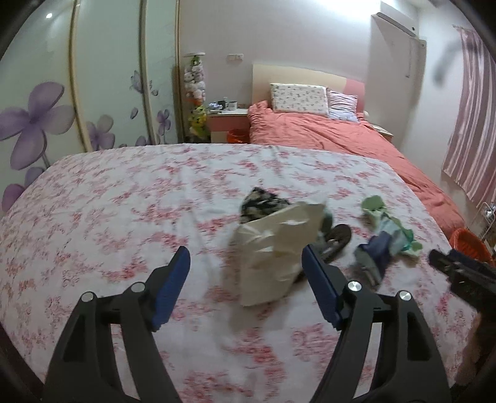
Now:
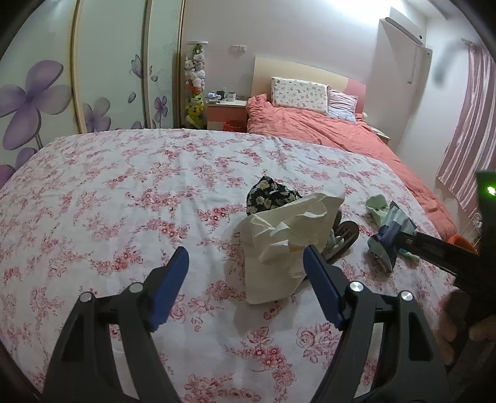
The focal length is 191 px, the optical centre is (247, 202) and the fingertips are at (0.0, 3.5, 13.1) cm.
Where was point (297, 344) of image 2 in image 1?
[288, 343]
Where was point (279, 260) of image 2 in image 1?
[265, 265]
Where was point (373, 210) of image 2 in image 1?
[369, 211]
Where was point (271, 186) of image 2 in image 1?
[261, 196]
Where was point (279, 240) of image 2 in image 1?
[263, 247]
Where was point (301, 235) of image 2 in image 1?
[285, 241]
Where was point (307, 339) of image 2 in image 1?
[298, 339]
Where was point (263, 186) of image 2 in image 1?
[255, 197]
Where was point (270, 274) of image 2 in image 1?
[261, 278]
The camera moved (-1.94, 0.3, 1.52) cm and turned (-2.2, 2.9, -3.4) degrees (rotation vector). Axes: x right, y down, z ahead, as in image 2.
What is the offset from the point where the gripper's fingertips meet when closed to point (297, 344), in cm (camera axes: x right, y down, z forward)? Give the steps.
Match in image 1: (288, 343)
Lens distortion: too large to triangulate
Depth by eye: about 12.4 cm
Right of the camera: about 4.2 cm
Down from the camera: about 11.9 cm
From the fingertips = (right, down, depth) - fingertips = (4.2, 11.9, 12.4) - (0.0, 3.5, 13.1) = (4.2, 8.4, -0.7) cm
Is that point where the fingertips would close? no
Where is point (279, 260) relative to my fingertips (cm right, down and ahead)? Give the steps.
Match in image 1: (265, 265)
Lens distortion: small
With the camera's turn undone = (265, 265) rotated by (2.2, -2.9, 3.4) degrees = (252, 257)
Shift in x = 252 - 279 = -27 px
Pixels from centre = 252 - 247 = 5 px
Depth = (focal length * move right - pixels from centre * move ahead) / shift = (191 * (-1.94) - 5 * 1.52) / (-27) = (-370.54 - 7.6) / (-27) = -378.14 / (-27) = 14.0 cm
Right of the camera: about 2.4 cm
Down from the camera: about 4.4 cm
From the fingertips = (right, down, depth) - fingertips = (2.4, 4.4, 14.0) - (0.0, 3.5, 13.1) = (2.4, 0.9, 0.9) cm
Is that point where the fingertips would close? maybe
